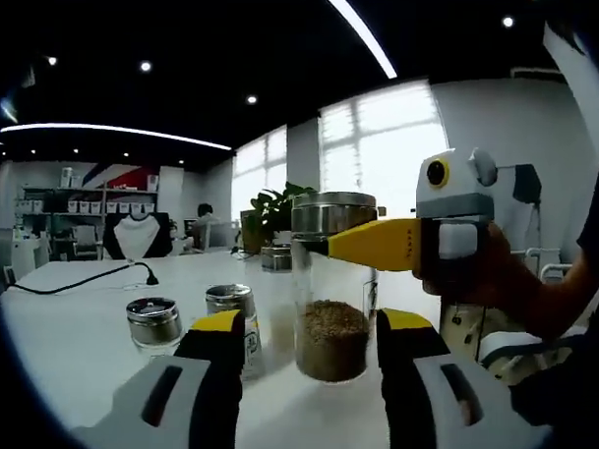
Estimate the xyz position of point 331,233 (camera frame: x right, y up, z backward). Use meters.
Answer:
(0.016, -0.004, -0.101)

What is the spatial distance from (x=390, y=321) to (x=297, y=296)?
0.175 feet

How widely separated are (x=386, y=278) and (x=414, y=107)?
94.91 inches

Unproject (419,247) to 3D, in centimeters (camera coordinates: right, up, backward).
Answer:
(5.7, -1.1, -8.7)

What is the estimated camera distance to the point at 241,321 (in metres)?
0.102

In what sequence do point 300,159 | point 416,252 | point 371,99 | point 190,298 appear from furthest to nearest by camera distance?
point 300,159, point 371,99, point 190,298, point 416,252

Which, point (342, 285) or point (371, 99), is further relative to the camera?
point (371, 99)

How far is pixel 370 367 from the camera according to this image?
159 mm

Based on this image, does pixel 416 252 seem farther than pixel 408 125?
No

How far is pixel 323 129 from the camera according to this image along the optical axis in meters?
2.804

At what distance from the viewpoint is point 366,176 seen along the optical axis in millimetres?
2405

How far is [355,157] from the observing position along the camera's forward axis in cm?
248.9

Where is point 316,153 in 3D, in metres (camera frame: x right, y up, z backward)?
(0.231, 1.011, -2.831)

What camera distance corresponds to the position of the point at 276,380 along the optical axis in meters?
0.152

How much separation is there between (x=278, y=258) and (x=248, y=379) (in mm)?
130

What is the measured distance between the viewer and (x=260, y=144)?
374.6 centimetres

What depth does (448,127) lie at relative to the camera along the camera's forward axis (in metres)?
1.647

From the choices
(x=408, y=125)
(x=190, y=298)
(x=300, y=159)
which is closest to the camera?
(x=190, y=298)

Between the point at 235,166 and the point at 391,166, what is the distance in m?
3.308

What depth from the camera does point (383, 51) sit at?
1353 mm

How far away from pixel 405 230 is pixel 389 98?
2832mm

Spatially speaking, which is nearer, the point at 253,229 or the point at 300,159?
the point at 253,229
